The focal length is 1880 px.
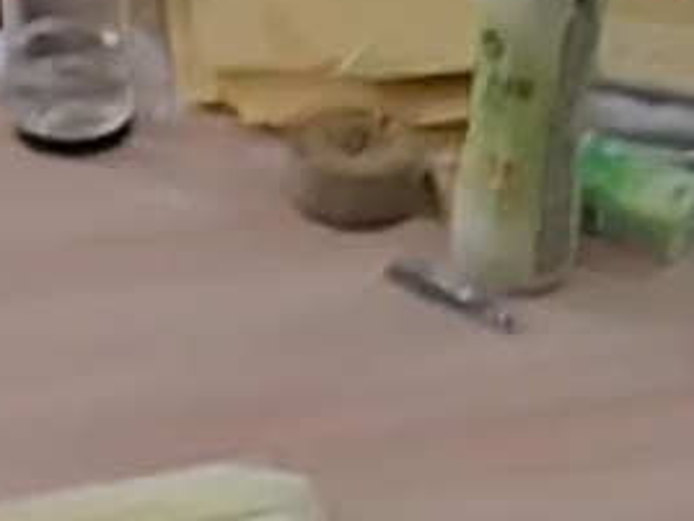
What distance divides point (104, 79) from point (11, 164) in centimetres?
6.7

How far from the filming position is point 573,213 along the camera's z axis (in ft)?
2.96

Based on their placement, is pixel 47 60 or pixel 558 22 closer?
pixel 558 22

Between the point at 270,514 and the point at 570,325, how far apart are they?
20.4cm

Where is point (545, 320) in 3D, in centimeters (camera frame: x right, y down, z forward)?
(9.6, 2.9, 90.6)

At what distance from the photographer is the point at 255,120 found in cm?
102.8

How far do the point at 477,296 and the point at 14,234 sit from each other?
0.24m

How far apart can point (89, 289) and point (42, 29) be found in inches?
5.80

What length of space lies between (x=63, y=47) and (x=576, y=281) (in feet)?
0.98

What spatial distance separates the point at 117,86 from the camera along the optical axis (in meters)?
1.01

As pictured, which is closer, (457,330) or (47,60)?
(457,330)

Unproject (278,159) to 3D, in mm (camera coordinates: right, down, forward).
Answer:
(-36, -53, 1000)

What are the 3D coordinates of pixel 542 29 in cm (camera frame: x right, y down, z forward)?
(8.8, -10.4, 84.7)

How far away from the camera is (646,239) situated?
0.95 meters

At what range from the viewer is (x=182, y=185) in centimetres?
99.6

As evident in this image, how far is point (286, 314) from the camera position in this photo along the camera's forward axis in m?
0.92

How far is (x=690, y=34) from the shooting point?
1.04 m

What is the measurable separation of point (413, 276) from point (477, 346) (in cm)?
5.7

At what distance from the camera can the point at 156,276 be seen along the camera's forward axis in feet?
3.11

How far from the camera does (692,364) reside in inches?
34.33
